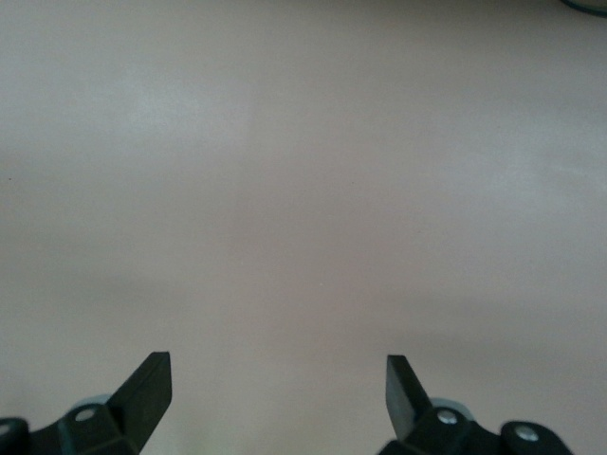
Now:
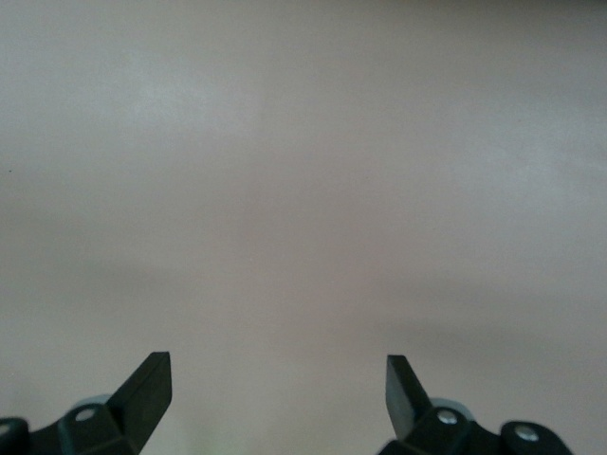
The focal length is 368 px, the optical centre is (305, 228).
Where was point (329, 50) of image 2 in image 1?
[315, 62]
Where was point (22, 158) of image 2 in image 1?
[22, 167]
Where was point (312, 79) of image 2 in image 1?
[299, 89]
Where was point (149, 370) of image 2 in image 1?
on the gripper
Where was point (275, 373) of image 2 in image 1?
[266, 374]
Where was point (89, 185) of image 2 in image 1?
[86, 192]
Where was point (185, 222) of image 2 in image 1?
[178, 227]
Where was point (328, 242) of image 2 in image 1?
[317, 245]
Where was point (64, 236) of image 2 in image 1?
[62, 241]
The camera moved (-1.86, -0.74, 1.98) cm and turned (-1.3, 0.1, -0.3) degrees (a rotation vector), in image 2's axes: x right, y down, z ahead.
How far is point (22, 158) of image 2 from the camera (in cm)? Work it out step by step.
In image 1: (22, 167)
Lens distortion: small
Corrected for the turn = (22, 167) rotated by (1.3, -0.1, 0.3) degrees = (20, 157)
Parallax in x = 20 - 22 = -2 px, too small to triangulate
Depth ≈ 57.5 cm
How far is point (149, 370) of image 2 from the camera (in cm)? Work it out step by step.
In image 1: it moves with the camera, so can't triangulate
Depth ≈ 13.2 cm
